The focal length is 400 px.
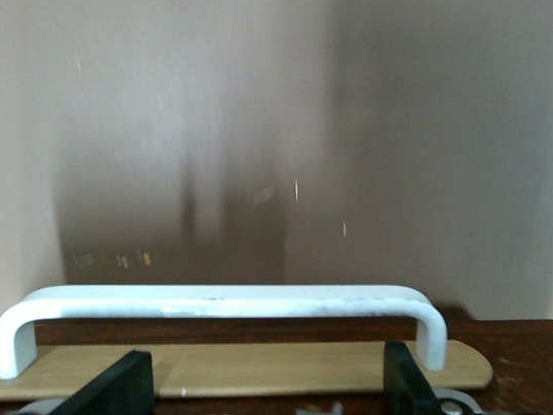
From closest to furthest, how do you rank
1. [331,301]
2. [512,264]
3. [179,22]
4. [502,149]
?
[331,301] < [179,22] < [502,149] < [512,264]

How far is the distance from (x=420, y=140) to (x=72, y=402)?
0.25m

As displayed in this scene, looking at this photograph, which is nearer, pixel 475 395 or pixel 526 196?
pixel 475 395

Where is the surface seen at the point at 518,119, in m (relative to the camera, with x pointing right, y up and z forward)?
(0.174, 0.063, 0.278)

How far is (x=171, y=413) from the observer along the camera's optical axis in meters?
0.17

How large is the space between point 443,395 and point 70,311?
0.16 metres

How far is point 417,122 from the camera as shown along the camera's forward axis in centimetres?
27.7

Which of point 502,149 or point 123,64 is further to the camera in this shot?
point 502,149

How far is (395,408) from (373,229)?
0.583 feet

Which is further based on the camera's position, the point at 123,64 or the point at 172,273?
the point at 172,273

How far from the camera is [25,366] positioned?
0.19 meters

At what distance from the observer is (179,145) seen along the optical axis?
279mm

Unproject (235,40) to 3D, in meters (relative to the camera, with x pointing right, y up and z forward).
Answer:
(-0.027, 0.109, 0.260)

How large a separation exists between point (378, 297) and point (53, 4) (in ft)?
0.86

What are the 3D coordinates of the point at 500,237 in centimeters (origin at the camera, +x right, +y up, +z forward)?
(17.5, -2.4, 30.4)

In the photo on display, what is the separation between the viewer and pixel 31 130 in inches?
10.79

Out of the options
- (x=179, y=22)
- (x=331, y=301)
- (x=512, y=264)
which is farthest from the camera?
(x=512, y=264)

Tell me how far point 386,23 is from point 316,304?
19.3 centimetres

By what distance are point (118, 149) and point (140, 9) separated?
0.301ft

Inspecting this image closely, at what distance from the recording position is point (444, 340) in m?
0.18

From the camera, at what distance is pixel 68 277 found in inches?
12.02

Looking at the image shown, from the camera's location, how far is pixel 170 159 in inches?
11.08

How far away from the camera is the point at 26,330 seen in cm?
18.2
